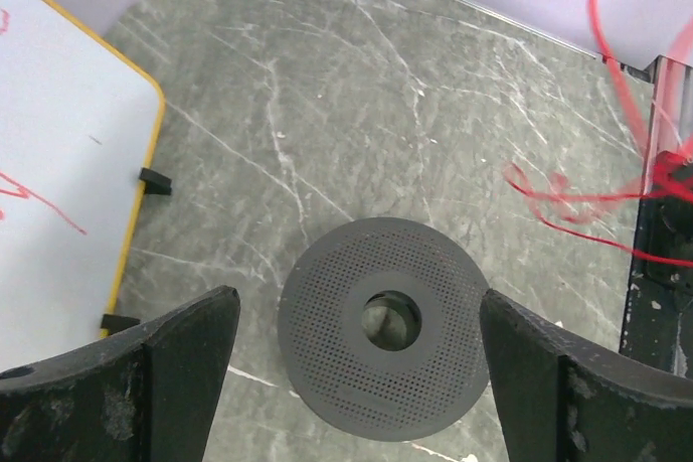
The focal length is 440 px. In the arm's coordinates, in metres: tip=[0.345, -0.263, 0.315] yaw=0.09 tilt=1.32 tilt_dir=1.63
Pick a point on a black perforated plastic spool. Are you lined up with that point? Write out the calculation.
Black perforated plastic spool: at (386, 395)
Spot straight below the gripper: (331, 379)
Error right in the image ≈ 0.046 m
Error up in the image ≈ -0.011 m
Image right, in the arm's axes = (cos(yaw), sin(yaw)) = (cos(0.09), sin(0.09)) = (0.996, 0.090)
Image up, in the arm's axes = (-sin(yaw), cos(yaw)) = (-0.090, 0.996)
Move = error right * image right + error up * image up = 0.046 * (0.996, 0.090) + (-0.011) * (-0.090, 0.996) = (0.047, -0.007) m
Goal = tip + move = (0.345, -0.263) + (0.047, -0.007) = (0.392, -0.270) m
Distance to move = sqrt(0.047^2 + (-0.007)^2) = 0.048 m
Lined up (within 0.02 m)? 0.048 >= 0.02, so no
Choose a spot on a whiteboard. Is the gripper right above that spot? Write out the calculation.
Whiteboard: at (57, 106)
Spot straight below the gripper: (331, 379)
Error right in the image ≈ -0.252 m
Error up in the image ≈ 0.216 m
Image right, in the arm's axes = (cos(yaw), sin(yaw)) = (cos(0.09), sin(0.09)) = (0.996, 0.090)
Image up, in the arm's axes = (-sin(yaw), cos(yaw)) = (-0.090, 0.996)
Move = error right * image right + error up * image up = -0.252 * (0.996, 0.090) + 0.216 * (-0.090, 0.996) = (-0.270, 0.192) m
Goal = tip + move = (0.345, -0.263) + (-0.270, 0.192) = (0.075, -0.071) m
Distance to move = sqrt((-0.270)^2 + 0.192^2) = 0.331 m
Lined up (within 0.02 m)? 0.331 >= 0.02, so no
